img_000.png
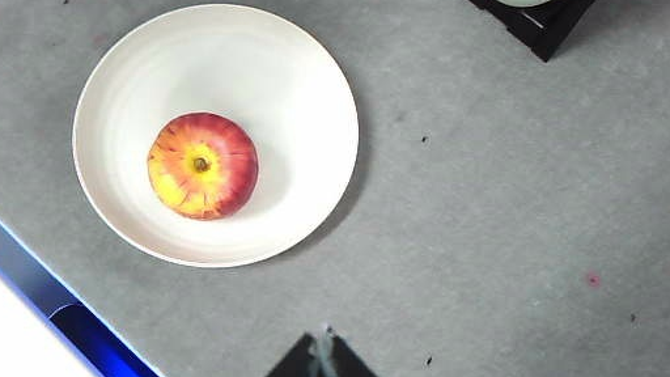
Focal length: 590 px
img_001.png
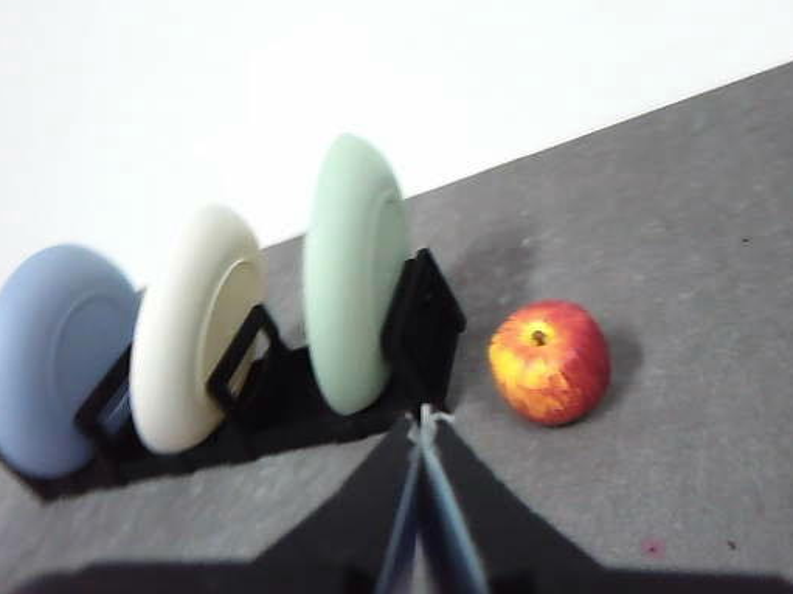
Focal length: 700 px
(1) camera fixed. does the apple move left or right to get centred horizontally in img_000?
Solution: right
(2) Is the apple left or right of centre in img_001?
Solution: right
